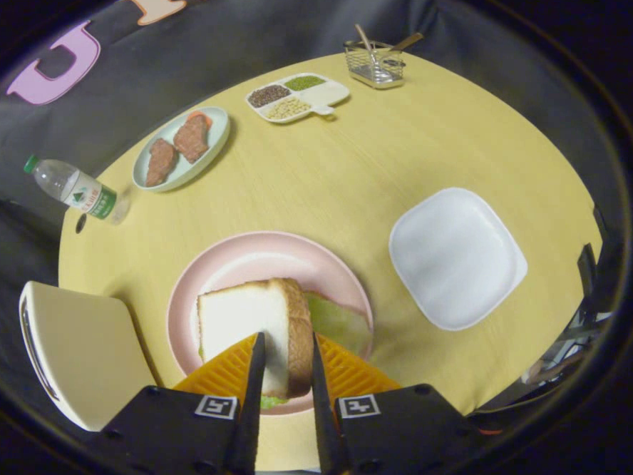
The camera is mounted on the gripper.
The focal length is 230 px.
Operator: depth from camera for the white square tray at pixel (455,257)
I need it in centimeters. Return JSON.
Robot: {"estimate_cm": 20.6}
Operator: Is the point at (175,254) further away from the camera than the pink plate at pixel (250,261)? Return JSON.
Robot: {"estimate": true}
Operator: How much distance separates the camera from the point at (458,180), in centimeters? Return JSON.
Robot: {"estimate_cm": 24.3}
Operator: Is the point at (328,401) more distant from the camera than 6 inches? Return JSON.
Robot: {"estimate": false}
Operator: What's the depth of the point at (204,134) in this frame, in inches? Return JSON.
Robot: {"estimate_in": 13.0}
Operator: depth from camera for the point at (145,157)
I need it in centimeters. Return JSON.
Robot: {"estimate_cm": 34.3}
